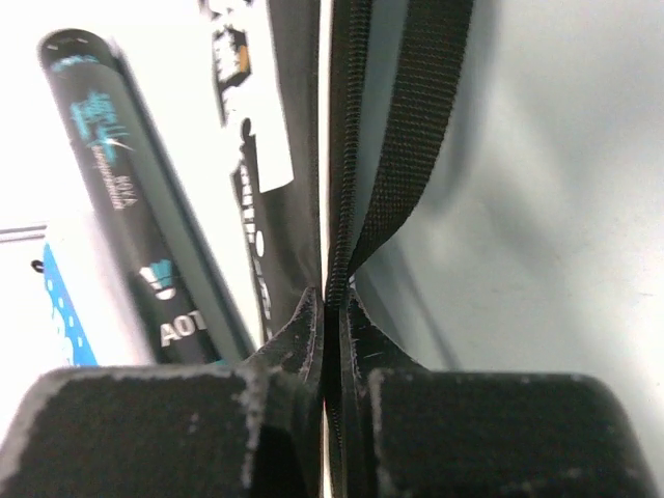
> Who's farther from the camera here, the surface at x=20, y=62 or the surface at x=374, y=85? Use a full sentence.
Of the surface at x=20, y=62 and the surface at x=374, y=85, the one farther from the camera is the surface at x=20, y=62.
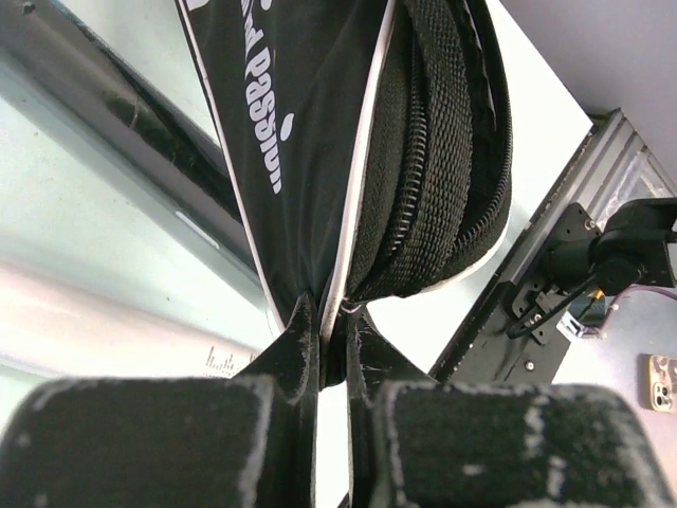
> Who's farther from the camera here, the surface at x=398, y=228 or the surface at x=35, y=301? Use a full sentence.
Of the surface at x=398, y=228 and the surface at x=35, y=301, the one farther from the camera is the surface at x=35, y=301.
